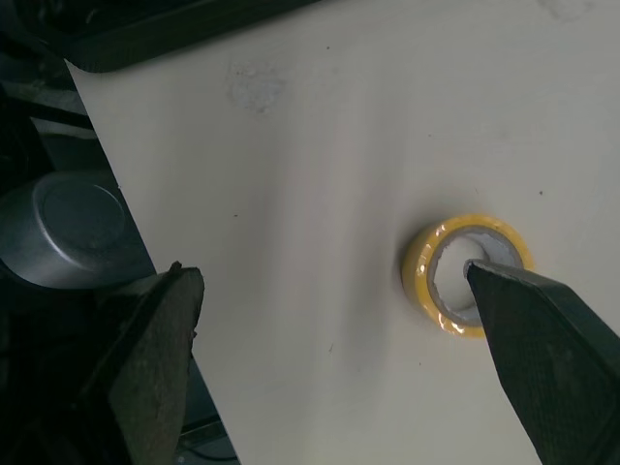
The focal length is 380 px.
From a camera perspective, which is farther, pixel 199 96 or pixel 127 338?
pixel 199 96

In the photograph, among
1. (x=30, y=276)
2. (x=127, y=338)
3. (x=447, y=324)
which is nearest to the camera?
(x=127, y=338)

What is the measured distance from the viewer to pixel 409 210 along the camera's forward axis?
0.151 metres

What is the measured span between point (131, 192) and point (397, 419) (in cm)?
13.5

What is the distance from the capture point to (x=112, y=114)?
147 millimetres

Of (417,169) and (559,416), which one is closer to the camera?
(559,416)

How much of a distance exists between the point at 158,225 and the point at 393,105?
104 millimetres

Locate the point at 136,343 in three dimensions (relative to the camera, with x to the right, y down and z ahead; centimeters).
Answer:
(-2.8, 1.7, 6.0)

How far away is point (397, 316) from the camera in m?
0.147

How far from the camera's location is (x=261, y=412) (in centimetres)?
14.4

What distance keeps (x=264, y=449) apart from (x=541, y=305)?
118 mm

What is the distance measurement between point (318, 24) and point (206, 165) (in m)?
0.072

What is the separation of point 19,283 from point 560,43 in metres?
0.363

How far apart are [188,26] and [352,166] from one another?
79 millimetres

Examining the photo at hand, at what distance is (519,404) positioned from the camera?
78 mm

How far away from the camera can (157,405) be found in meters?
0.066

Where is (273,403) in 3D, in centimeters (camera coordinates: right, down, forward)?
(-1.4, 6.5, 14.5)

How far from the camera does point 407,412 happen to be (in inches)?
5.66

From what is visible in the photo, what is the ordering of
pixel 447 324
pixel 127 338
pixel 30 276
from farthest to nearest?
pixel 30 276, pixel 447 324, pixel 127 338

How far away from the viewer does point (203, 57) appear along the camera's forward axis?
149mm

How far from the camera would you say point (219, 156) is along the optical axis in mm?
149

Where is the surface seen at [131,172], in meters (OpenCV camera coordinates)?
(-0.070, -0.024, 0.147)

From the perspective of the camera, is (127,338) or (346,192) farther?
(346,192)
